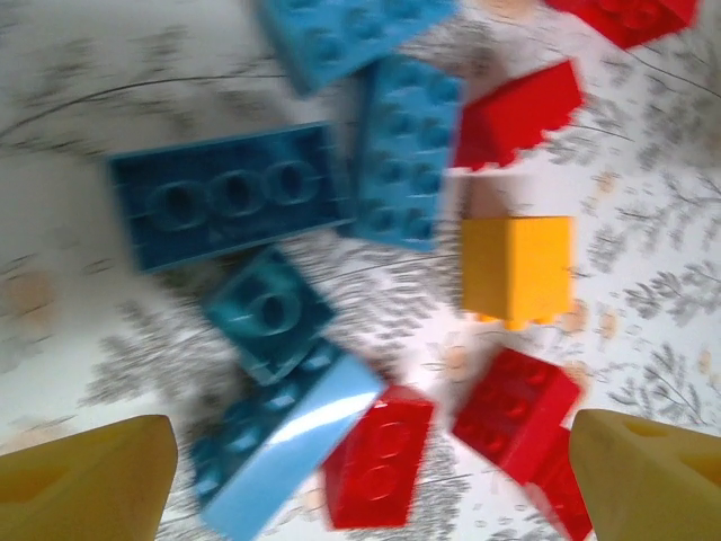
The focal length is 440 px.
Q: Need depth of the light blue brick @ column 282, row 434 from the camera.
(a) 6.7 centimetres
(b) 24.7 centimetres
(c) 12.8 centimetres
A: (c)
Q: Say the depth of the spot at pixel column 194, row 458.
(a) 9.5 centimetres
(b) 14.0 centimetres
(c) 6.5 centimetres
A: (b)
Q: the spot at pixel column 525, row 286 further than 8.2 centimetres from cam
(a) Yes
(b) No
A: (a)
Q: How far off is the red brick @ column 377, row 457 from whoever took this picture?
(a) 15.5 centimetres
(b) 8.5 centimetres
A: (a)
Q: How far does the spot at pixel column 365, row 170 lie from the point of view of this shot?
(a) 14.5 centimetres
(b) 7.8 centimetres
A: (a)
